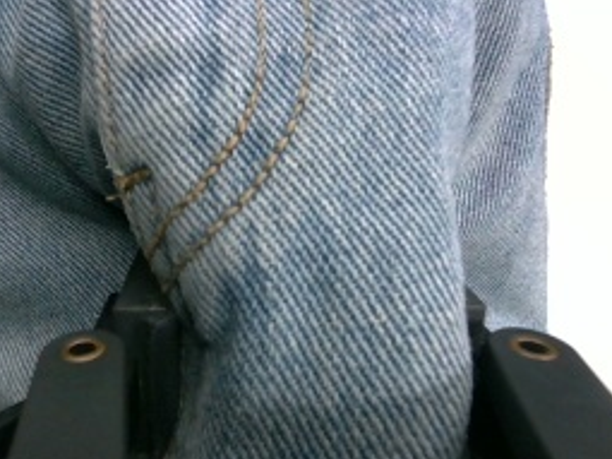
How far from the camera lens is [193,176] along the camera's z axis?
0.07 m

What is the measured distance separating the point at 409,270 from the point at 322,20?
37 mm

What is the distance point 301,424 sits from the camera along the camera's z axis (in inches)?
2.79

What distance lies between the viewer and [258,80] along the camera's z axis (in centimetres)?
7.2

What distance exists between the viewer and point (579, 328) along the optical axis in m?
0.37

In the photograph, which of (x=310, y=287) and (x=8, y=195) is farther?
(x=8, y=195)

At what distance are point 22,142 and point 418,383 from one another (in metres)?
0.08

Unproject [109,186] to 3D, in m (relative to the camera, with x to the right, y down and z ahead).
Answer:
(-0.034, -0.007, 0.085)

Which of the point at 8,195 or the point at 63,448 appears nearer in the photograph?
the point at 63,448

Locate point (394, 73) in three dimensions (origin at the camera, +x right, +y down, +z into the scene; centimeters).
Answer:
(1.2, -2.2, 7.6)

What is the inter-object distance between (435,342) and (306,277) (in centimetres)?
1.9

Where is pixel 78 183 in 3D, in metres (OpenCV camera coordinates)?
(-0.042, -0.008, 0.091)

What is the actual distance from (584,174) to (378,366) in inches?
17.45

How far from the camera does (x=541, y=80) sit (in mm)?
107

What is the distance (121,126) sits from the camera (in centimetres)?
7.3

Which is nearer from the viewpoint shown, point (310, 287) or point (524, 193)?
point (310, 287)

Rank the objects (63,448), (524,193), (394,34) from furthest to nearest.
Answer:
1. (524,193)
2. (394,34)
3. (63,448)

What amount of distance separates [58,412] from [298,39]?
59 mm

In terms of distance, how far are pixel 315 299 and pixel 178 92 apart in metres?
0.03

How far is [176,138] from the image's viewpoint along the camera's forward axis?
0.235 feet

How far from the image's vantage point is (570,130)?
1.553 ft

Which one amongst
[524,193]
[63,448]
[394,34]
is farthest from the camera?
[524,193]

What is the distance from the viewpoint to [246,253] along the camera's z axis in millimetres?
71
